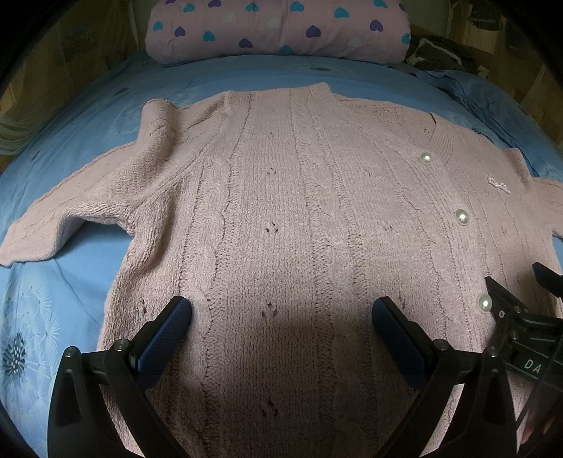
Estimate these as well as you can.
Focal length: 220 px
[INFO] lens-to-point (103, 155) distance: 0.18 m
[INFO] est. distance point (172, 402) to point (191, 265): 0.08 m
[INFO] point (137, 222) depth estimate: 0.11 m
[INFO] point (287, 421) camera depth: 0.07 m
[INFO] point (191, 265) depth (from camera): 0.11 m
[INFO] point (172, 402) depth: 0.07 m
[INFO] estimated 3D distance, point (103, 155) to point (432, 193): 0.34 m
[INFO] point (432, 193) camera distance: 0.14 m
